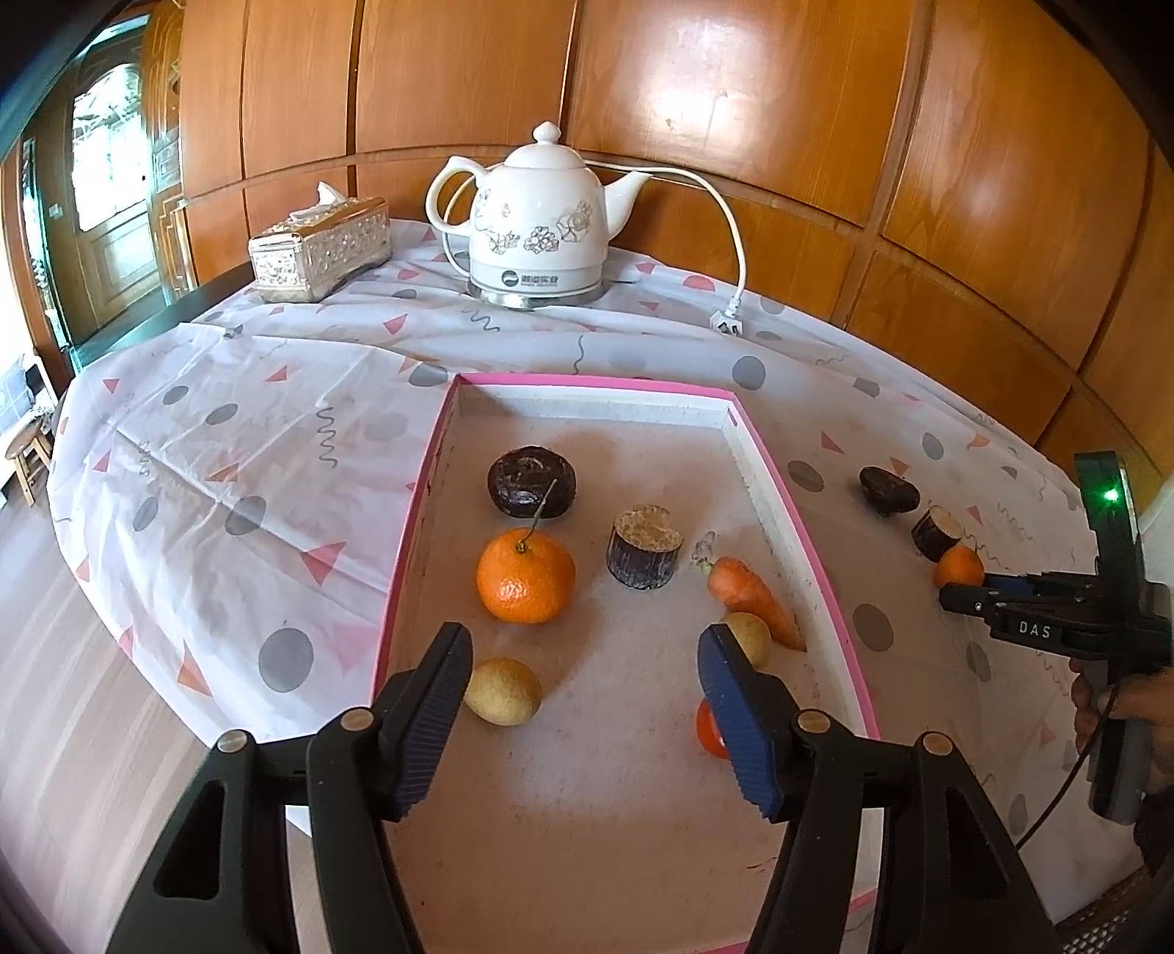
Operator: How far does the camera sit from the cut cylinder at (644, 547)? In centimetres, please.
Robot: 19.4 centimetres.
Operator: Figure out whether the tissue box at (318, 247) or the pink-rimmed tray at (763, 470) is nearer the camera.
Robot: The pink-rimmed tray.
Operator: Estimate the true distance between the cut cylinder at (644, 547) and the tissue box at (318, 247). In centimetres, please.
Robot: 50.5 centimetres.
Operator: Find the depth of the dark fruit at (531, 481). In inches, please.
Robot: 8.6 inches.
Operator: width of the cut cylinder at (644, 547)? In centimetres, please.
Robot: 3.1 centimetres.
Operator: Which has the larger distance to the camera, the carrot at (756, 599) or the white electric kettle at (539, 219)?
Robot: The white electric kettle.
